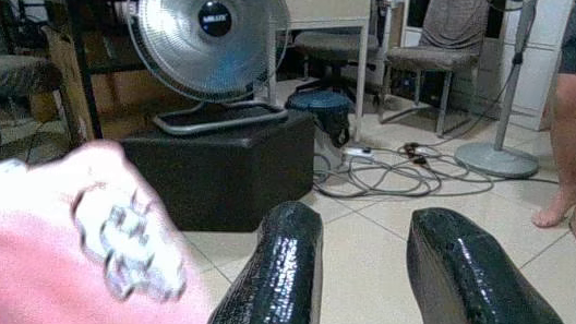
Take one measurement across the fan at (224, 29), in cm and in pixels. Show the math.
True size ~ 42.1 cm
Edge pixels: (135, 46), (288, 18)
Size in pixels = sqrt((288 - 135)**2 + (46 - 18)**2) = 156 px
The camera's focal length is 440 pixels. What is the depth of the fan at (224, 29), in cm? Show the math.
Distance = focal length * true size / size in pixels = 440 * 42.1 / 156 = 118.7 cm
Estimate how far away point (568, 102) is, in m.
1.192
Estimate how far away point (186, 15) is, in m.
1.164
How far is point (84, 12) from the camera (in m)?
1.227
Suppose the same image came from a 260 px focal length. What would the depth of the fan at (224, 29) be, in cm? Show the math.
Distance = focal length * true size / size in pixels = 260 * 42.1 / 156 = 70.2 cm
